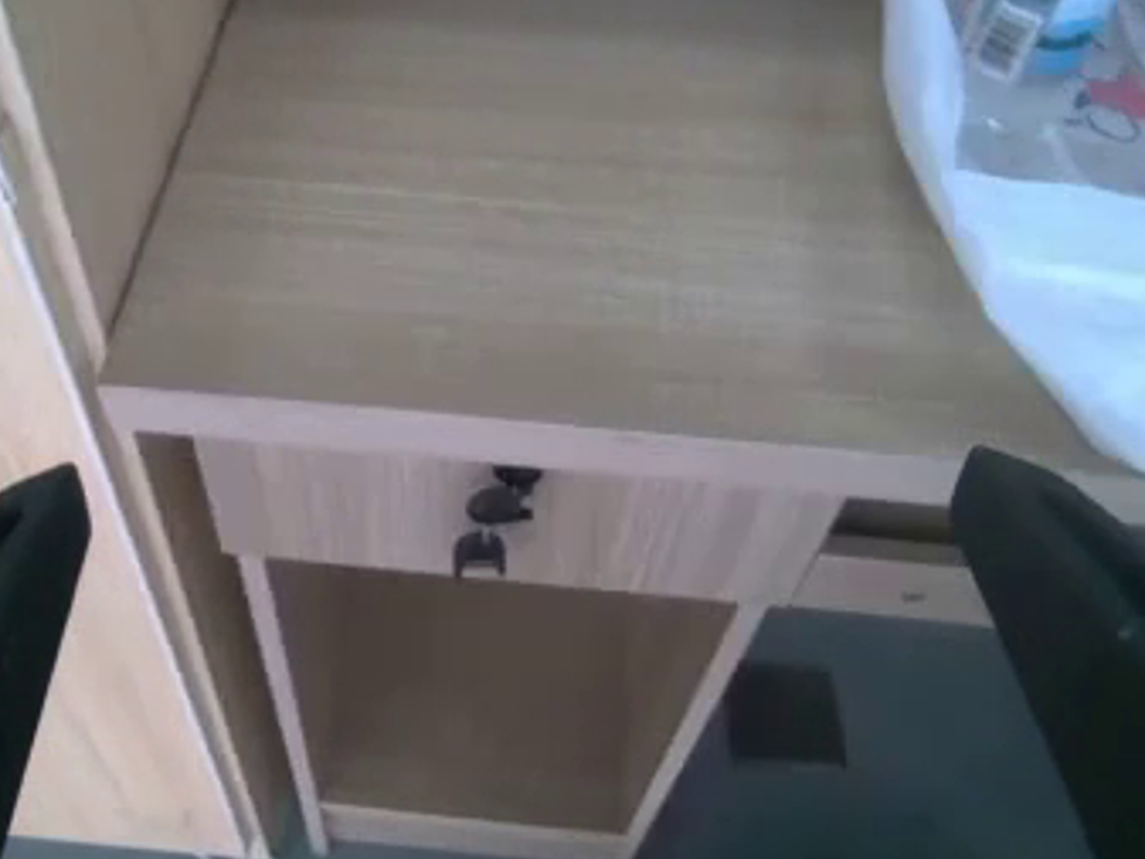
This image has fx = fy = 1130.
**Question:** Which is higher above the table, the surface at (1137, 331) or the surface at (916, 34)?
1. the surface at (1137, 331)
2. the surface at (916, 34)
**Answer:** 2

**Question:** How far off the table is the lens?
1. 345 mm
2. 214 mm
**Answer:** 1

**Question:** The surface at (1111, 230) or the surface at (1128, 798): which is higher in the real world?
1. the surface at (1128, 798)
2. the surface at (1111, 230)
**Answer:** 1

